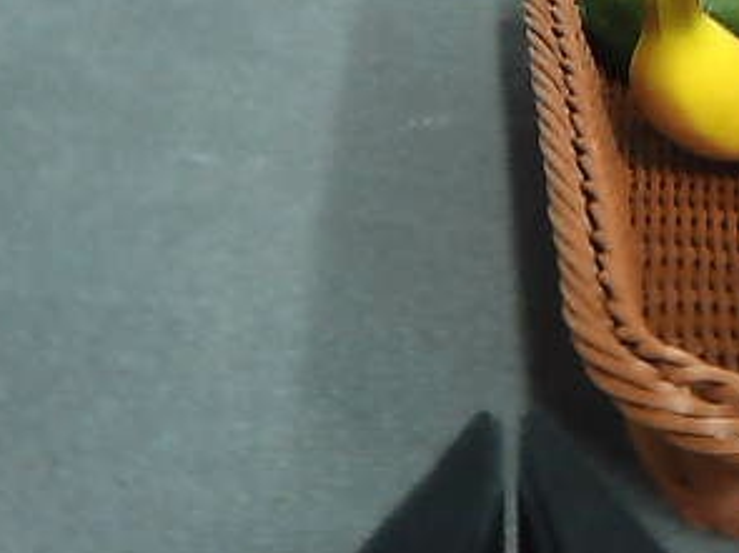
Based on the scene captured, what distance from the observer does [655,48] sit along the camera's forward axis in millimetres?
324

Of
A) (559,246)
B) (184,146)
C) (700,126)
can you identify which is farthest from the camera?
(184,146)

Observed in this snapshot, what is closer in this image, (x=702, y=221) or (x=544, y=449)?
(x=544, y=449)

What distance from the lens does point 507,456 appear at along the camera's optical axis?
0.279 meters

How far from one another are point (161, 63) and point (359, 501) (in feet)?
0.688

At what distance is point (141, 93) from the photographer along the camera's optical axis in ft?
1.303

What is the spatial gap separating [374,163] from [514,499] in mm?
144

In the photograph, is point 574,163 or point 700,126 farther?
point 700,126

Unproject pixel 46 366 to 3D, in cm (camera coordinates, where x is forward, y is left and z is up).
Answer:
(29.3, 7.8, -2.1)

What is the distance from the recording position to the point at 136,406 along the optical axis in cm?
28.4

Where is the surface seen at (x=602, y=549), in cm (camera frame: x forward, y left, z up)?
(9.1, -1.9, -2.2)

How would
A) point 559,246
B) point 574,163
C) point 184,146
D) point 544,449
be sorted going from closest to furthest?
point 544,449, point 559,246, point 574,163, point 184,146

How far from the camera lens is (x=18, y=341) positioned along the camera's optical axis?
0.979 ft

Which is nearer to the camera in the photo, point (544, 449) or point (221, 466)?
point (544, 449)

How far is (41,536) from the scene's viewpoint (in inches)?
10.02

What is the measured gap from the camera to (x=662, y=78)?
0.327 metres

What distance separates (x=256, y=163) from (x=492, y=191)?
0.076 meters

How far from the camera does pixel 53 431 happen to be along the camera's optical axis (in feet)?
0.909

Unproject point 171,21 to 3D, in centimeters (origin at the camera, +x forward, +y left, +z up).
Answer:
(44.2, 7.5, 9.8)

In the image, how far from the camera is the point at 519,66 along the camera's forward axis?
0.439 metres

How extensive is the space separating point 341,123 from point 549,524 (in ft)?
1.007

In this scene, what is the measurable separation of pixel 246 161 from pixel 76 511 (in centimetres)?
14.2

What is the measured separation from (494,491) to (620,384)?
12.1 cm
